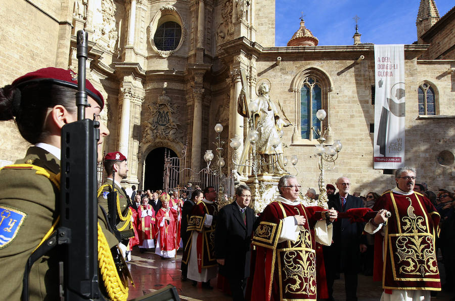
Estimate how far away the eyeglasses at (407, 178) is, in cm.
452.7
